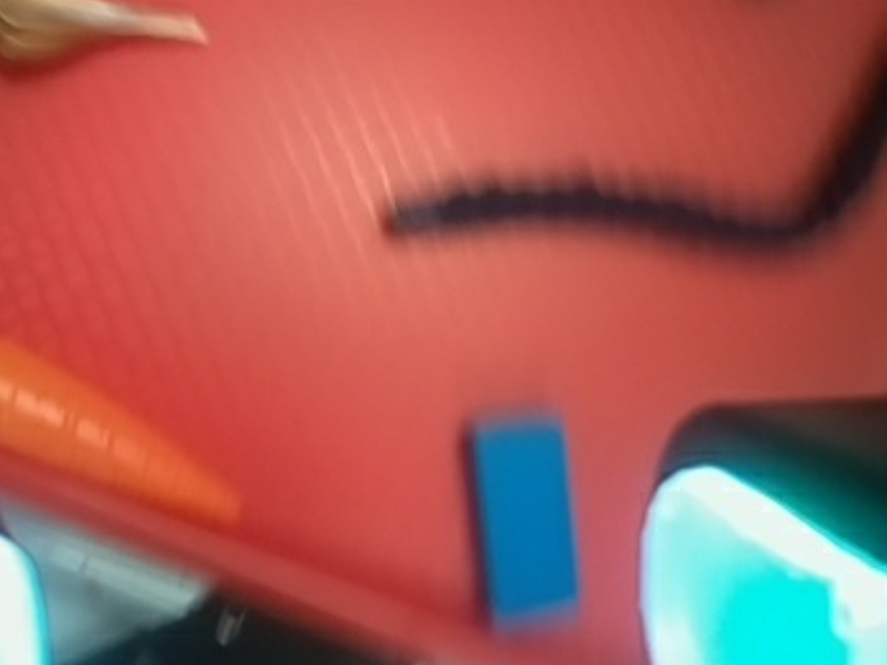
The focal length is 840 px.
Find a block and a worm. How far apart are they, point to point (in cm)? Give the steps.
Block: at (528, 510), depth ~ 26.4 cm
Worm: at (674, 207), depth ~ 28.7 cm
Difference in the image plane ~ 11.1 cm
Depth difference = 28.7 - 26.4 = 2.3 cm
Straight-line distance = sqrt(difference in the image plane**2 + depth difference**2) = sqrt(11.1**2 + 2.3**2) = 11.3 cm
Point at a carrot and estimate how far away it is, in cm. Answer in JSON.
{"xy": [52, 401], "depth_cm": 24.2}
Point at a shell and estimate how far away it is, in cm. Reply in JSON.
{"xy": [36, 14], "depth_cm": 24.3}
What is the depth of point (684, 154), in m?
0.290
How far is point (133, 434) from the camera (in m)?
0.248
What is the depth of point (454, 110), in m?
0.281
